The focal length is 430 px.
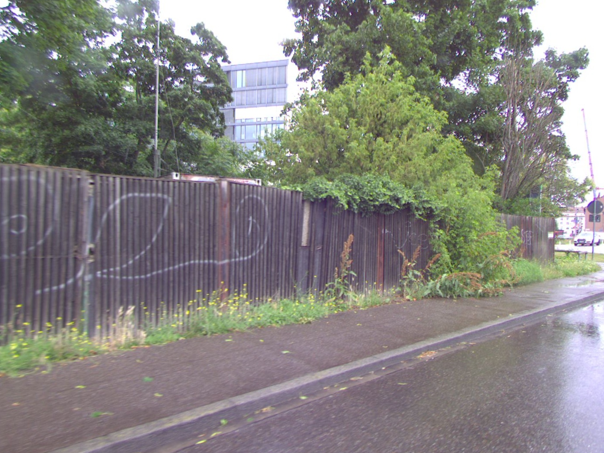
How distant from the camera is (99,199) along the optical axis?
5023mm

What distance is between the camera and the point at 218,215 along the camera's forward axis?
6259 mm

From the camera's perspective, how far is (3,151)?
109 feet

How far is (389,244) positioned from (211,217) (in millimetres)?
4565

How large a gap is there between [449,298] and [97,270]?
711cm

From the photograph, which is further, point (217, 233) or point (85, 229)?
point (217, 233)

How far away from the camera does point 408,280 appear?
9700 mm

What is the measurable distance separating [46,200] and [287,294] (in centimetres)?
396

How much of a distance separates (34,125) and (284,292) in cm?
2245

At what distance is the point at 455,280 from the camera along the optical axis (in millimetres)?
9348

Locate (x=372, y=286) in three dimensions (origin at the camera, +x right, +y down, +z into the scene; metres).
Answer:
(1.46, 1.20, 8.97)

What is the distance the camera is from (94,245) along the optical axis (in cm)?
503

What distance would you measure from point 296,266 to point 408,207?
3709 millimetres

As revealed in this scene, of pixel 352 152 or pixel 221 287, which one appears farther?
pixel 352 152

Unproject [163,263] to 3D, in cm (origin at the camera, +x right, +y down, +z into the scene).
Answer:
(-184, 47, 564)

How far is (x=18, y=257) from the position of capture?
448cm

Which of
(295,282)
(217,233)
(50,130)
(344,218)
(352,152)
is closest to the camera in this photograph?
(217,233)

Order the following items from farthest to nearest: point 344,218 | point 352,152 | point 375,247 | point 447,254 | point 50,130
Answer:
point 50,130, point 352,152, point 447,254, point 375,247, point 344,218

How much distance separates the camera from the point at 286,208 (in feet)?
23.5

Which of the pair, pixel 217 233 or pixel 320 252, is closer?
pixel 217 233

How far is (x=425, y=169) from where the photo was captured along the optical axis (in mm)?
13039

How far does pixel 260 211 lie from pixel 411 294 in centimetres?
433

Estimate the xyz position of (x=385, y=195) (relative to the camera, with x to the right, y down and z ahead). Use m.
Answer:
(1.63, -0.58, 8.47)
